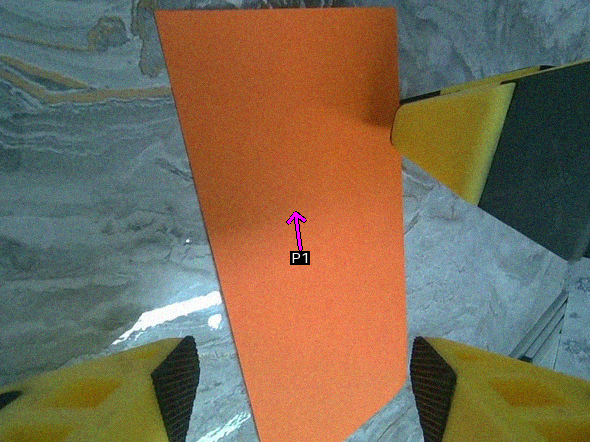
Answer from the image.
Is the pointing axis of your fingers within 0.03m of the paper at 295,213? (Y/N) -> Y
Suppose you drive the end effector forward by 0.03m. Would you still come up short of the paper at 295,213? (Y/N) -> Y
